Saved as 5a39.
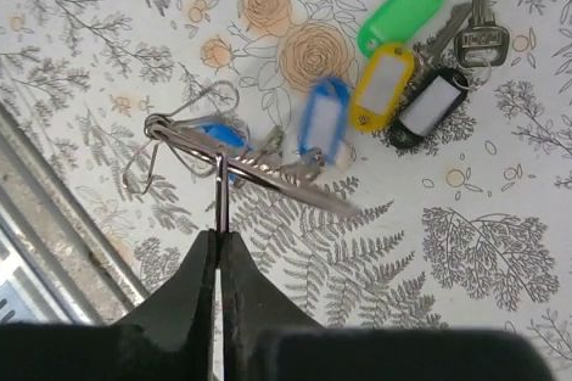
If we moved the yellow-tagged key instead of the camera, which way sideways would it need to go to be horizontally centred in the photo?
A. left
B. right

A

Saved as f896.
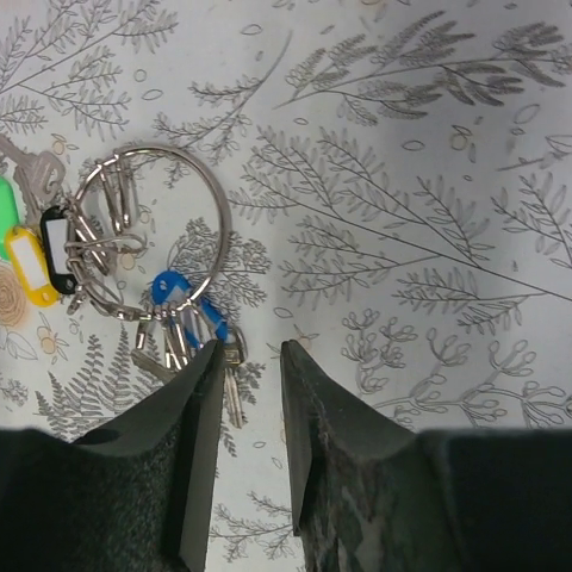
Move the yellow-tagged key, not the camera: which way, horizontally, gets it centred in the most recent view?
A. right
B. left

A

